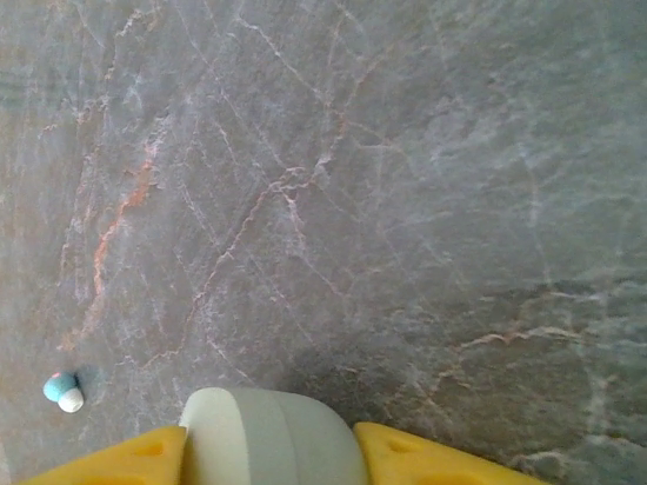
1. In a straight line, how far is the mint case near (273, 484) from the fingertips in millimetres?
22
